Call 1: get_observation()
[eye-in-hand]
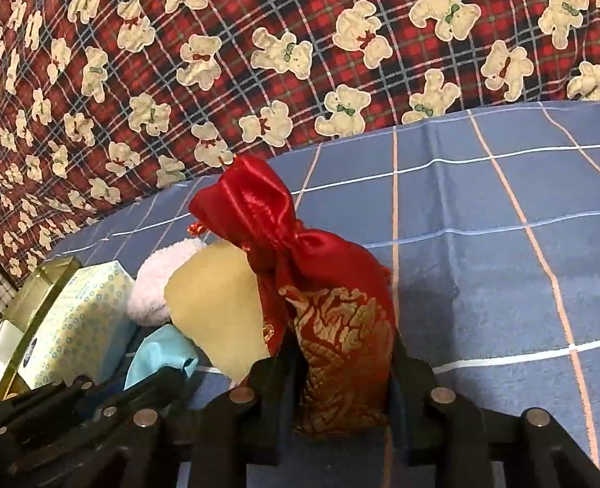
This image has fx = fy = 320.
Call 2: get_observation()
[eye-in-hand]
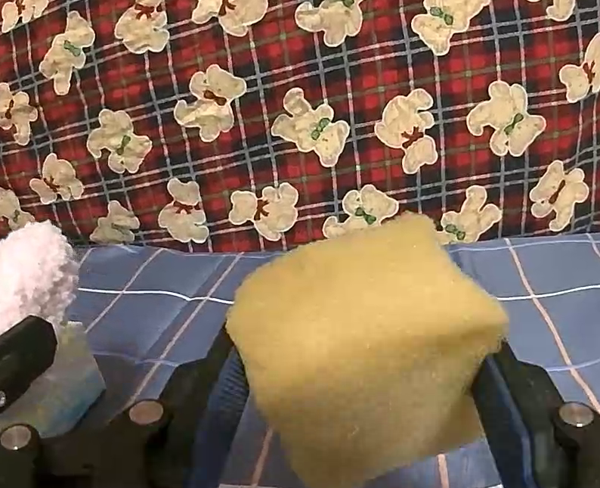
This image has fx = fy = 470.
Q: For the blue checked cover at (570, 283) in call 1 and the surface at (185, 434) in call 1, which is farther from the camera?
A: the blue checked cover at (570, 283) in call 1
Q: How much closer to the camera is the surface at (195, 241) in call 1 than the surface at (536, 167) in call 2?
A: 14.7 centimeters
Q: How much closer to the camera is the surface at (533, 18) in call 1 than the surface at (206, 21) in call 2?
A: 17.6 centimeters
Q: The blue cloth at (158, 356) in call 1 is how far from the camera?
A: 15.2 centimeters
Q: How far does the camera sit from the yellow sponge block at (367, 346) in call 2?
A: 9.0 centimeters
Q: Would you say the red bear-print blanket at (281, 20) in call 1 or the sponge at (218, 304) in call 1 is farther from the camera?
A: the red bear-print blanket
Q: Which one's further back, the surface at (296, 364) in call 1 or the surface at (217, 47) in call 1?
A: the surface at (217, 47) in call 1
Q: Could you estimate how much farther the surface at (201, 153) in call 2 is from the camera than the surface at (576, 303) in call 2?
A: 13.5 centimeters
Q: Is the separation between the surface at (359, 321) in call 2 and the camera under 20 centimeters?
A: yes
